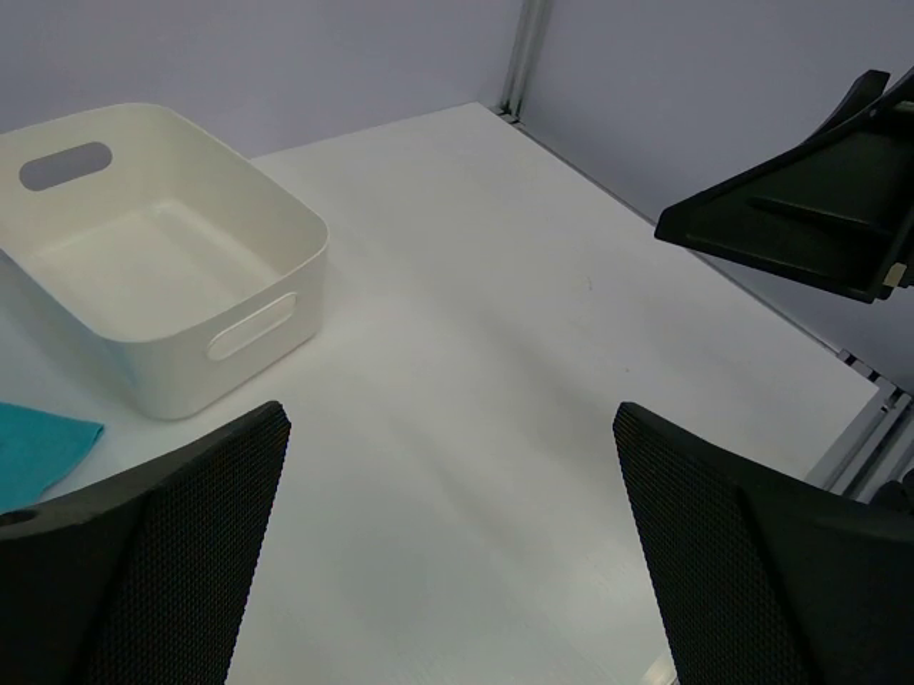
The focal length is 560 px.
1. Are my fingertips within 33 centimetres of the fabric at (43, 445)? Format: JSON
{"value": false}
